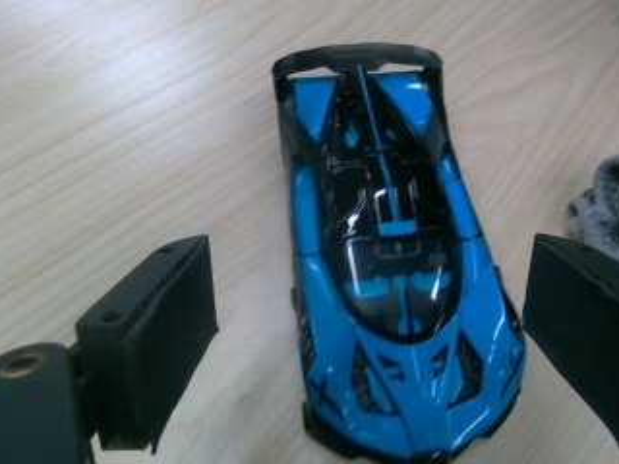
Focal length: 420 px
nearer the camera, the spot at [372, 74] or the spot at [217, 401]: spot at [217, 401]
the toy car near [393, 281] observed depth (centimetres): 13
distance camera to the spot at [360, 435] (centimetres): 12
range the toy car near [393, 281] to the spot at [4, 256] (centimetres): 14
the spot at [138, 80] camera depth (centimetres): 21
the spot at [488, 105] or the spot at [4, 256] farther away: spot at [488, 105]
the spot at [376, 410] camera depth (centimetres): 12
